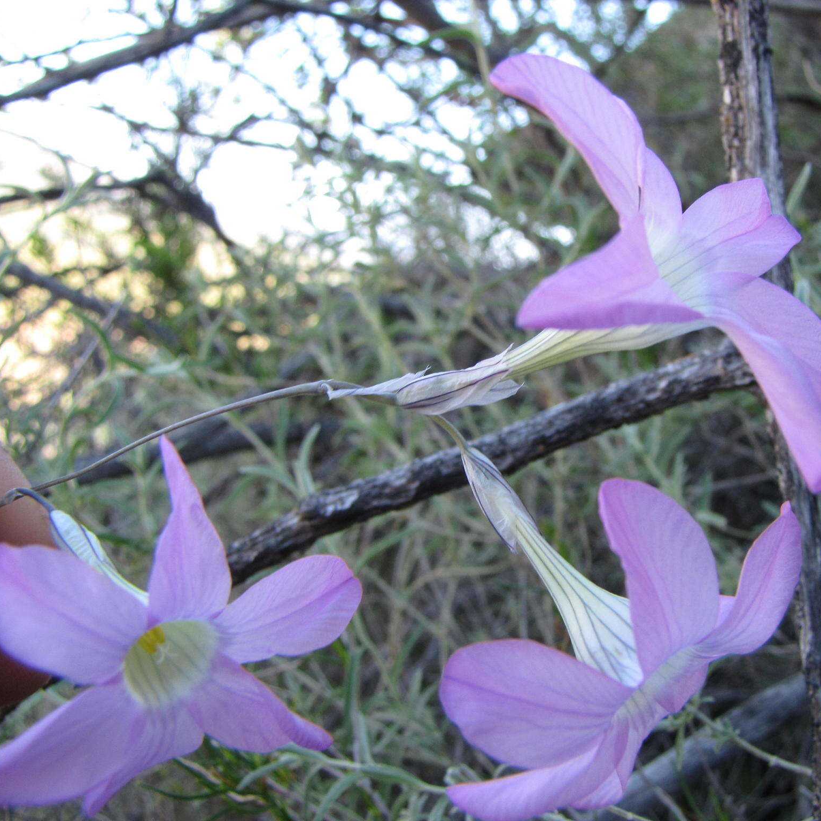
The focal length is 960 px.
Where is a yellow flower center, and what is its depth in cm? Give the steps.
Location: (169, 661)
Endpoints: (130, 692), (213, 627)
Size in the image = sqrt((213 - 130)^2 + (692 - 627)^2) = 105 px
Physical size: about 1.1 cm
Depth = focal length * physical size / size in the image = 960 * 1.1 / 105 = 10.1 cm
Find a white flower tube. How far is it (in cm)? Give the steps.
Location: (557, 575)
Endpoints: (438, 419), (637, 682)
Size in the image = sqrt((637 - 438)^2 + (682 - 419)^2) = 330 px
Physical size: about 3.6 cm
Depth = focal length * physical size / size in the image = 960 * 3.6 / 330 = 10.5 cm
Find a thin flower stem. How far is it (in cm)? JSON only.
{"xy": [169, 428], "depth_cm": 9.8}
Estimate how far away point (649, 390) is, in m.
0.157
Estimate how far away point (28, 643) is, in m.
0.080
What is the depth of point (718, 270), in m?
0.107
